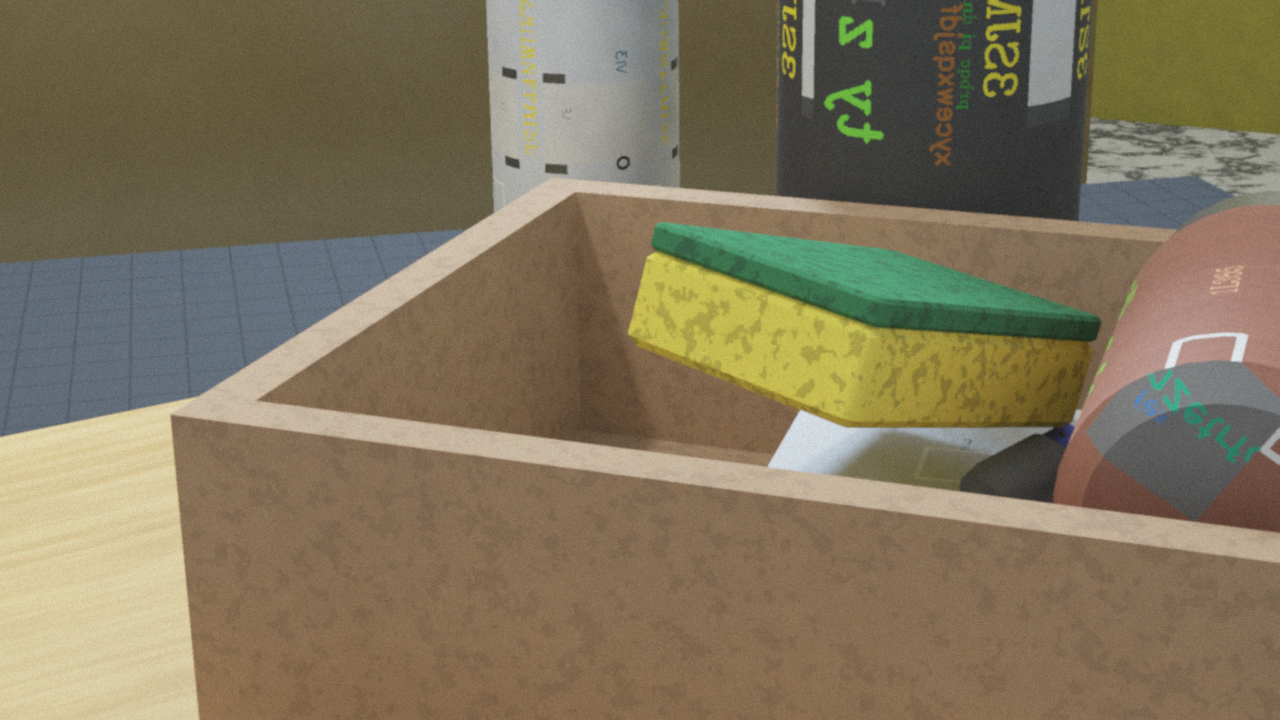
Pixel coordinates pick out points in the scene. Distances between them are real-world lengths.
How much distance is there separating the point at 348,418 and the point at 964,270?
0.199 meters

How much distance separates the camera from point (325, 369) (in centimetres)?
45.5

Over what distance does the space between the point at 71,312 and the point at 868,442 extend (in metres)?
0.344

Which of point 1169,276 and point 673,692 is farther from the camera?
point 1169,276

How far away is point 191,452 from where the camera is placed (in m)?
0.422

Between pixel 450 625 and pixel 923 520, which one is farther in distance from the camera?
pixel 450 625

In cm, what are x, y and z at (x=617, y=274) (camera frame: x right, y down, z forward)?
(-0.6, -2.4, 58.5)

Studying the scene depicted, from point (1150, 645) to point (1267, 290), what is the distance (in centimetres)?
8.4

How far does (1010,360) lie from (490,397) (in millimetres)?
153

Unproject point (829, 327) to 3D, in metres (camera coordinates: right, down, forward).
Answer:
(0.037, -0.006, 0.409)

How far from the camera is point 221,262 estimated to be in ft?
2.566

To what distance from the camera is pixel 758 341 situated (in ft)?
1.379

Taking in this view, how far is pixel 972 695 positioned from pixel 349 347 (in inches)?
6.53

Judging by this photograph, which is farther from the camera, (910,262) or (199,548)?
(910,262)

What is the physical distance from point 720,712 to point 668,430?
20.4cm

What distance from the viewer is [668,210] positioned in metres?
0.573

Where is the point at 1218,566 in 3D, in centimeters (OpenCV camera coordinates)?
(9.8, 3.5, 35.2)

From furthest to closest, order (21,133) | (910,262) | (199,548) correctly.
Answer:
1. (21,133)
2. (910,262)
3. (199,548)

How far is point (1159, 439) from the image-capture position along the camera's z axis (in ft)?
1.243

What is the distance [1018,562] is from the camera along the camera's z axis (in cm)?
36.5

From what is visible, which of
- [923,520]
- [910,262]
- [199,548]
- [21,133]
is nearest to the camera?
[923,520]

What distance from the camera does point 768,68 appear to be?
966 millimetres

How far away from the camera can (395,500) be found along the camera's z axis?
408 millimetres
